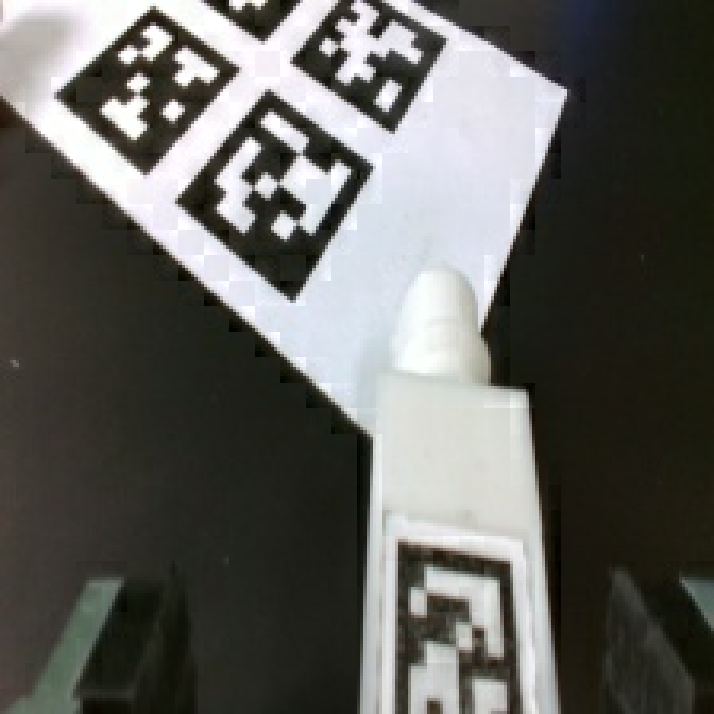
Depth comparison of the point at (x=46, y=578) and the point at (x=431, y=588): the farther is the point at (x=46, y=578).
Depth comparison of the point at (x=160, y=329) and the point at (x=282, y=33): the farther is the point at (x=282, y=33).
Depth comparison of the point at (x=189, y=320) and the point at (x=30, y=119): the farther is the point at (x=30, y=119).
